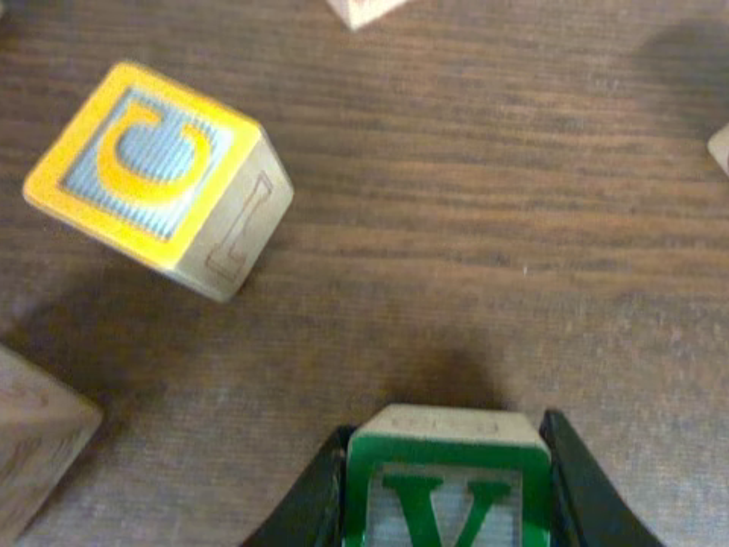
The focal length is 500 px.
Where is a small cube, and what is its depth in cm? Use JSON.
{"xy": [448, 483], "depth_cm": 7.4}
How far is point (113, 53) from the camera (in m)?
0.123
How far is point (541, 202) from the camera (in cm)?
12.1
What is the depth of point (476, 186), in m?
0.121
